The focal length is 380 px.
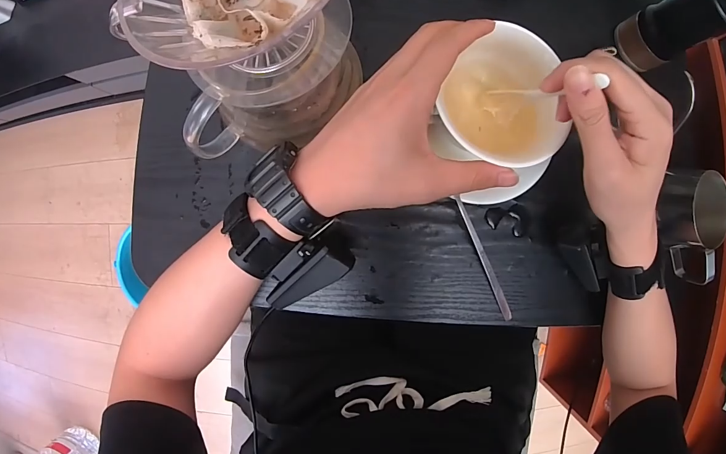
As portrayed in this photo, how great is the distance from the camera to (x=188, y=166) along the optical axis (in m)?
0.303

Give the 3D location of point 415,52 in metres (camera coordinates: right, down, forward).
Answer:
(0.033, -0.103, 0.208)

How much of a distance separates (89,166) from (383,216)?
106.9cm

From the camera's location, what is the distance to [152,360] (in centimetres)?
25.3

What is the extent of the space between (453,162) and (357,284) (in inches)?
5.43

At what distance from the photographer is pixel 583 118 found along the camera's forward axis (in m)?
0.173

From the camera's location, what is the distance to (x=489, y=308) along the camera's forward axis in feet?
1.036

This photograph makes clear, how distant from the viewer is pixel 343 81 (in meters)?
0.253

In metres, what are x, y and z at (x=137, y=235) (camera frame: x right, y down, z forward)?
(-0.208, 0.007, 0.308)

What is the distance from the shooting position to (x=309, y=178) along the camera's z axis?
8.84 inches

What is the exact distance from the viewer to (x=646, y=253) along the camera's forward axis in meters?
0.213

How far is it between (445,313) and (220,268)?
0.188 meters

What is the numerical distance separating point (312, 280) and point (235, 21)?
0.181 meters

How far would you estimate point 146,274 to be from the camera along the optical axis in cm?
31.1

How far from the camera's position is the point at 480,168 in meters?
0.226

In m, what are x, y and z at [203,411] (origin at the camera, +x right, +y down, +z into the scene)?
(-0.498, 0.591, 1.027)

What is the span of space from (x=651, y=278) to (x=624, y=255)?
1.50 inches

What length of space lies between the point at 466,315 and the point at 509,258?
0.062 metres
